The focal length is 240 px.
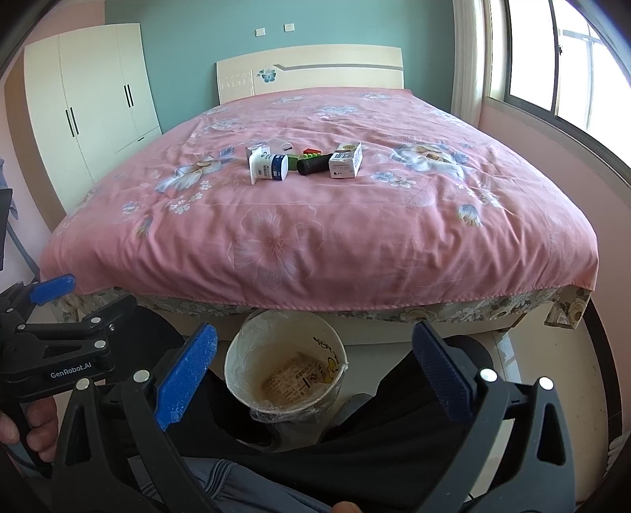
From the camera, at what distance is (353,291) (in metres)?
0.38

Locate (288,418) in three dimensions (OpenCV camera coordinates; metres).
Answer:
(-0.044, 0.283, 0.361)

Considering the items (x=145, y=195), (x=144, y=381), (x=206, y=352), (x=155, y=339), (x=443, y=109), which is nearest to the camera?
(x=144, y=381)

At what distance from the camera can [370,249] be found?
35.2 cm

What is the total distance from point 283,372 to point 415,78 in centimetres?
254.8

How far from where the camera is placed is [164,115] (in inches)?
80.40

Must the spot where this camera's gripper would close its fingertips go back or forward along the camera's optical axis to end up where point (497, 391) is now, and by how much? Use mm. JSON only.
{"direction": "back", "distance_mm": 77}

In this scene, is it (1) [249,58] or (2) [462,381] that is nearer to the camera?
(2) [462,381]

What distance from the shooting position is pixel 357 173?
0.44 m

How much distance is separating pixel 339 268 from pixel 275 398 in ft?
1.63

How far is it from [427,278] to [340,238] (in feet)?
0.51

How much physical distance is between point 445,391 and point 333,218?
310 millimetres

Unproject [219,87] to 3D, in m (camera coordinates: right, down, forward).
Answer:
(-0.911, -1.678, 1.806)

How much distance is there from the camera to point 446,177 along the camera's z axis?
42.2 centimetres

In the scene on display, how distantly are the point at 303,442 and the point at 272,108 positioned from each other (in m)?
1.59

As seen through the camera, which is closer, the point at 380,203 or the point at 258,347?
the point at 380,203

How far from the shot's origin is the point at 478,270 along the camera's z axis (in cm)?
34.4

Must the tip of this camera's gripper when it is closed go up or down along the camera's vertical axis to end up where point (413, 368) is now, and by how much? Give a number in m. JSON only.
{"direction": "down", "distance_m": 0.122}

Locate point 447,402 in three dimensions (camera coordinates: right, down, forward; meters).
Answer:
(0.051, 0.054, 0.069)

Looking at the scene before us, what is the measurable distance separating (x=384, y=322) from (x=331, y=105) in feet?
3.72

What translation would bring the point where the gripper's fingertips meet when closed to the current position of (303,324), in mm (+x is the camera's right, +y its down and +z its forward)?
(-24, 120, 429)

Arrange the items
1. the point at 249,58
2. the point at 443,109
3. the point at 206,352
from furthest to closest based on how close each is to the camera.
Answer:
the point at 443,109
the point at 249,58
the point at 206,352

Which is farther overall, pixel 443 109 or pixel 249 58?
pixel 443 109

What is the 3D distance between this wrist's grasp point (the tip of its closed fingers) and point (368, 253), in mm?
243

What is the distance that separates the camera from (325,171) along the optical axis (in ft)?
1.56

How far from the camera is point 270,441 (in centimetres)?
53.0

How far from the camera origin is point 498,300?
0.41 meters
